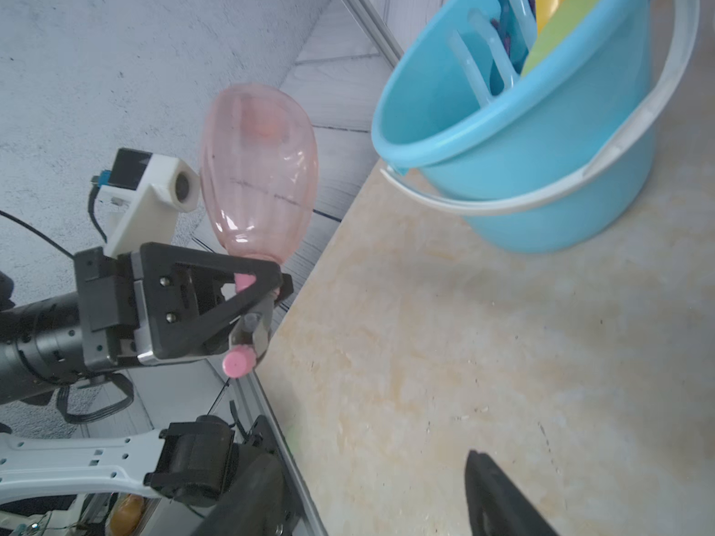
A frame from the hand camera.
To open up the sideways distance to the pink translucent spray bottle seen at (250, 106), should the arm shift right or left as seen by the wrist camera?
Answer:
right
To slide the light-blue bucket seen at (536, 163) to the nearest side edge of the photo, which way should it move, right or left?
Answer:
right
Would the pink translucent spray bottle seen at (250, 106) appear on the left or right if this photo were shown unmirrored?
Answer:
left
